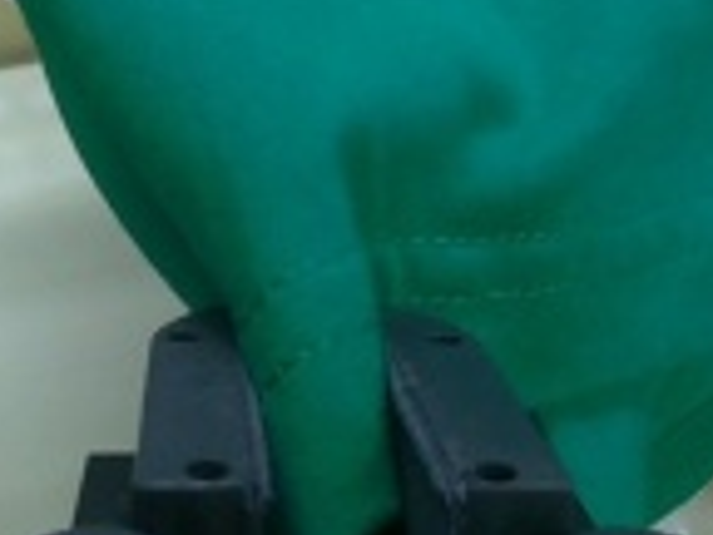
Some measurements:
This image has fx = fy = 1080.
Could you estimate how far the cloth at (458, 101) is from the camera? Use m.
Around 0.134 meters.

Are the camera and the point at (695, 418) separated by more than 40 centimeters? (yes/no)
No.

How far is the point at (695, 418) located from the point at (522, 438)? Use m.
approx 0.093 meters

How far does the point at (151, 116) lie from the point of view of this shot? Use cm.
The camera is 11.5 centimeters from the point at (151, 116).

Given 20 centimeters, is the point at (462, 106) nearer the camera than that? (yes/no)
Yes.

